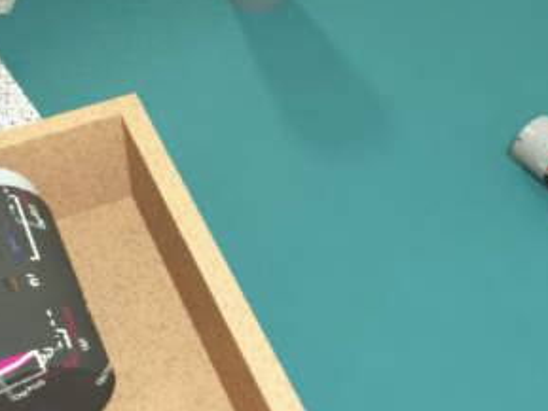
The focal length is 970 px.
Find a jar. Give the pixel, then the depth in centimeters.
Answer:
(2, 317), 44.8 centimeters

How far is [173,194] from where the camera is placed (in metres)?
0.52

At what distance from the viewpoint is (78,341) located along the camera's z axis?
0.45 m

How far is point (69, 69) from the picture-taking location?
705 mm

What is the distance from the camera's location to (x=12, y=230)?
48.9 cm

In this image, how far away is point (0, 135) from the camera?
550 millimetres

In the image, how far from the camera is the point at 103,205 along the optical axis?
611 mm
